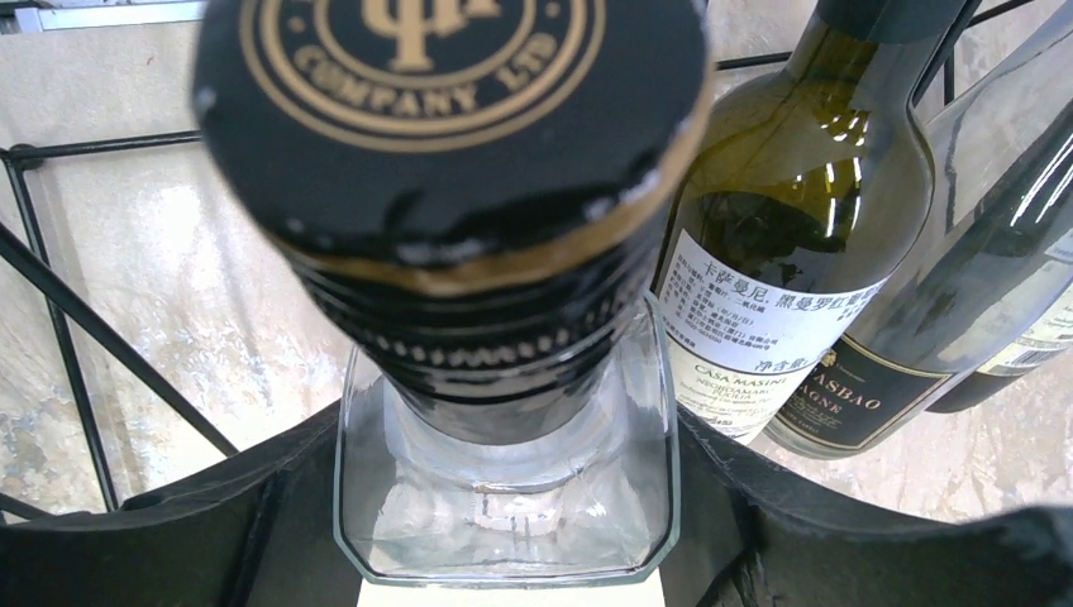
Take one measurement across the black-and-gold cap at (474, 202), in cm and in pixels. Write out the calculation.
Physical span ~ 3.5 cm
Endpoints: (243, 202), (663, 202)
Span in the image = 663 - 243 = 420 px
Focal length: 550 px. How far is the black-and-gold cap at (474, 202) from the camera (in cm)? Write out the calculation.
Depth = focal length * physical span / span in the image = 550 * 3.5 / 420 = 4.6 cm
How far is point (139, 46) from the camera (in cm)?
26.1
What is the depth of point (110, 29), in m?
0.259
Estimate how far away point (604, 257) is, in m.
0.050
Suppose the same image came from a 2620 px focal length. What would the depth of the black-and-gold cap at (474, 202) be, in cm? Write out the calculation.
Depth = focal length * physical span / span in the image = 2620 * 3.5 / 420 = 21.8 cm
